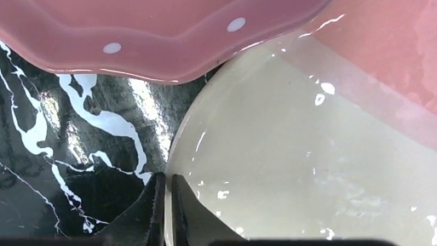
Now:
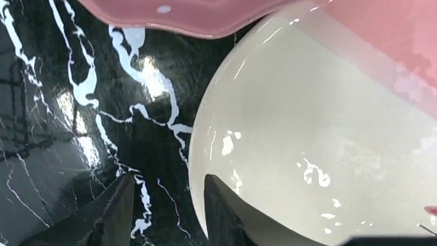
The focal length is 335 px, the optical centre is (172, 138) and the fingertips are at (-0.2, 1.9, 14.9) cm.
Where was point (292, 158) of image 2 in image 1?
[288, 210]
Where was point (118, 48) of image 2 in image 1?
[67, 89]
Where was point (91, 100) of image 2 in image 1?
[44, 149]
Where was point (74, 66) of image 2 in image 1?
[19, 111]
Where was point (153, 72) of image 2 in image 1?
[112, 116]
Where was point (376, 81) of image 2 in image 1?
[381, 120]
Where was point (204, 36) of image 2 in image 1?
[163, 81]
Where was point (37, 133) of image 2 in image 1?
out of view
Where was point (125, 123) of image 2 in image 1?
[86, 172]
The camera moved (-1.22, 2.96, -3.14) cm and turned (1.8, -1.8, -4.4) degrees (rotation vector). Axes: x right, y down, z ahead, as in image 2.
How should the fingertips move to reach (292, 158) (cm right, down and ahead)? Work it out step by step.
In image 1: (288, 210)
Lens distortion: small
Corrected for the turn = (288, 210) rotated by (-1.8, 1.8, 4.4) degrees = (294, 231)
Disparity in y = 231 − 158 = 73 px
Pixels from centre = 231 − 138 = 93 px
Depth = (focal length × move down − pixels from centre × move ahead) / disparity = (335 × 2.96 − 93 × (-3.14)) / 73 = (991.6 − (-292.02)) / 73 = 1283.62 / 73 = 17.6 cm
Right of the camera = (x − centre x) × depth / focal length = (292 − 172) × 17.6 / 335 = 6.3 cm
Down from the camera = (y − centre y) × depth / focal length = (158 − 138) × 17.6 / 335 = 1.1 cm
From the fingertips = (right, down, depth) − fingertips = (6.3, 1.1, 17.6) − (-0.2, 1.9, 14.9) = (6.5, -0.8, 2.7) cm
Would the fingertips close on that exact spot? no
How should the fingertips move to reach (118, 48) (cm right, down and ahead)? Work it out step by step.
In image 1: (67, 89)
Lens distortion: small
Corrected for the turn = (67, 89) rotated by (-1.8, 1.8, 4.4) degrees = (82, 93)
Disparity in y = 93 − 48 = 45 px
Pixels from centre = 93 − 138 = -45 px
Depth = (focal length × move down − pixels from centre × move ahead) / disparity = (335 × 2.96 − (-45) × (-3.14)) / 45 = (991.6 − 141.3) / 45 = 850.3 / 45 = 18.9 cm
Right of the camera = (x − centre x) × depth / focal length = (118 − 172) × 18.9 / 335 = -3.0 cm
Down from the camera = (y − centre y) × depth / focal length = (48 − 138) × 18.9 / 335 = -5.1 cm
From the fingertips = (right, down, depth) − fingertips = (-3.0, -5.1, 18.9) − (-0.2, 1.9, 14.9) = (-2.8, -7.0, 4.0) cm
Would the fingertips close on that exact spot? no
